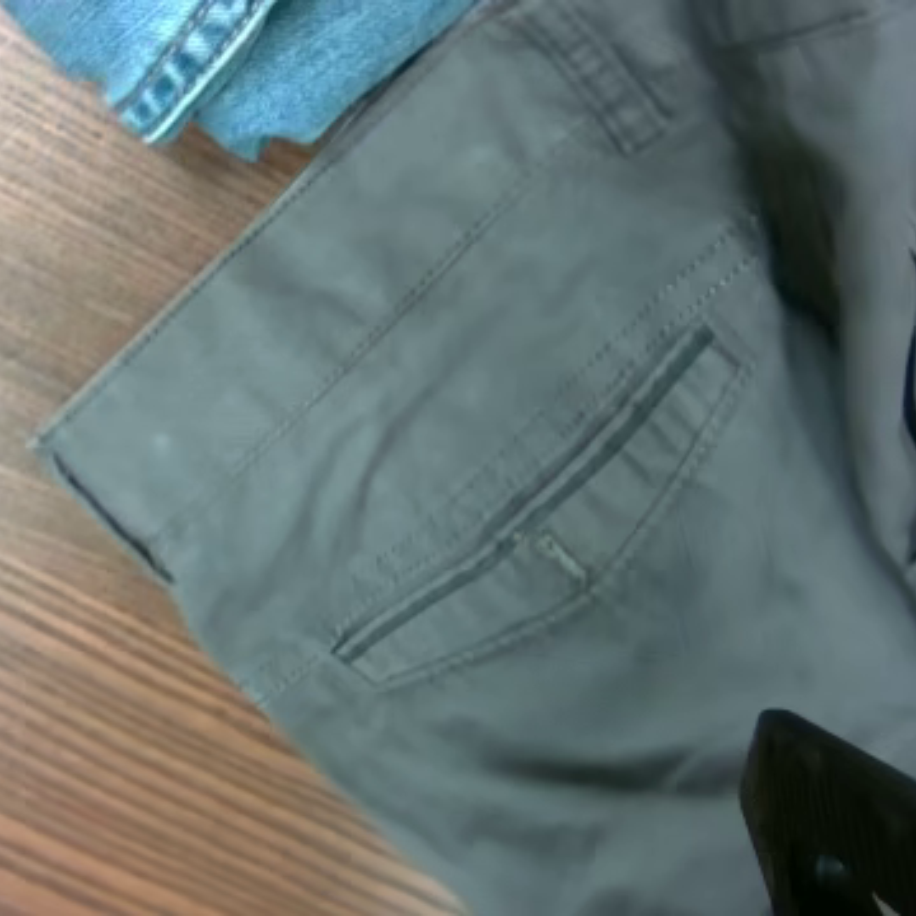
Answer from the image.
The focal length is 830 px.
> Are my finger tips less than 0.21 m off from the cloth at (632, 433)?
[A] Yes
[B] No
A
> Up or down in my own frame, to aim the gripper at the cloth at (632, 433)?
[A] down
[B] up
A
